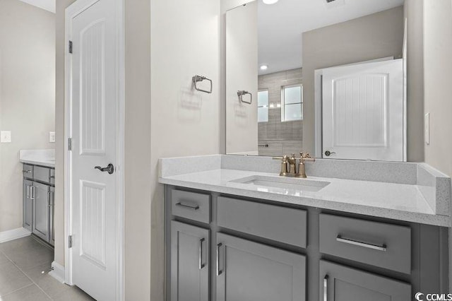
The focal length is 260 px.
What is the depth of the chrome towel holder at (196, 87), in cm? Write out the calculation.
Endpoints: (192, 84), (212, 84)
Physical span ~ 13.7 cm
Span in the image = 212 - 192 = 20 px
Depth = focal length * physical span / span in the image = 260 * 13.7 / 20 = 178.1 cm
